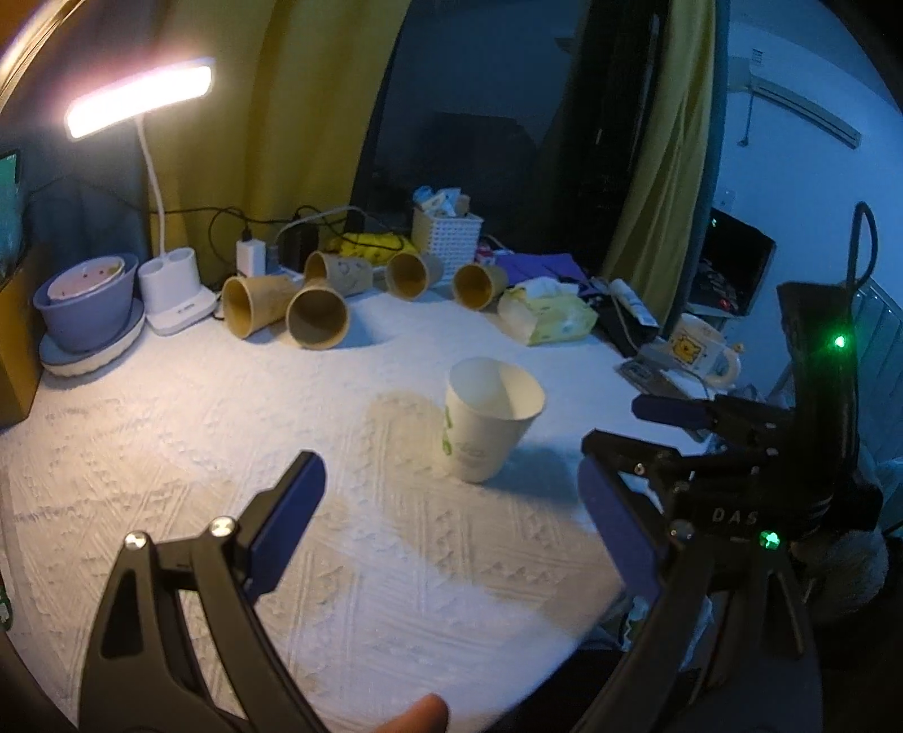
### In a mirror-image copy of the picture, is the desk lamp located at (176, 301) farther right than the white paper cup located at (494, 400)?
yes

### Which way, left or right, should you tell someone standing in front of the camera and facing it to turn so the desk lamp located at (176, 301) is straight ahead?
right

